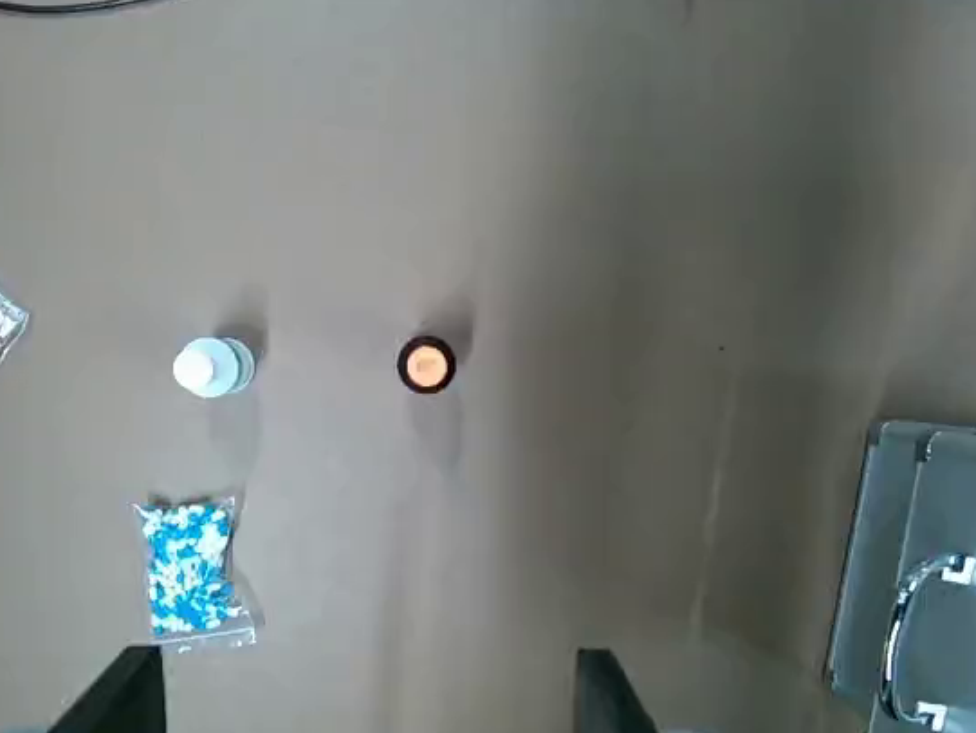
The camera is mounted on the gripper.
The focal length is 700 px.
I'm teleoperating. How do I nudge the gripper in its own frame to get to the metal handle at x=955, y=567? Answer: 0.335 m to the right; 0.065 m down; 0.266 m forward
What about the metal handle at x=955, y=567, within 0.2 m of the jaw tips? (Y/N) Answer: N
